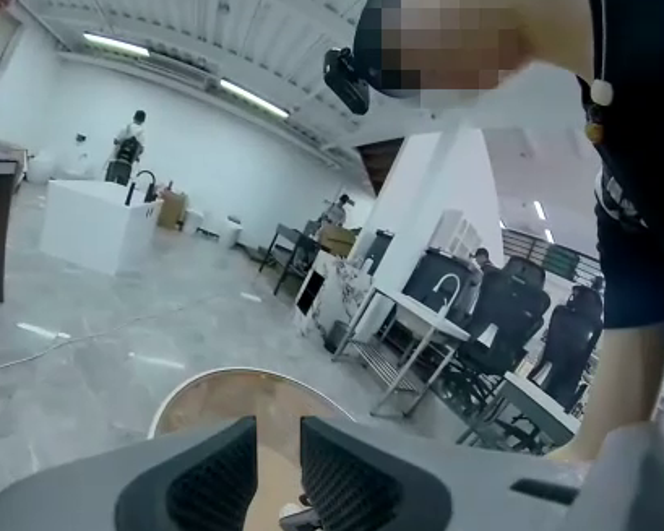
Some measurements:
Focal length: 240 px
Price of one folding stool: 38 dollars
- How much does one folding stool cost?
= 38 dollars
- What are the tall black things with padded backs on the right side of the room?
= They are black office-style chairs.
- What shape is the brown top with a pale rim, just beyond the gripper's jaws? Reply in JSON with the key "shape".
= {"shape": "round"}
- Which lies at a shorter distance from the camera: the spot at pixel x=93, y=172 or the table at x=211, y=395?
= table at x=211, y=395
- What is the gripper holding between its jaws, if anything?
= Nothing, it looks empty
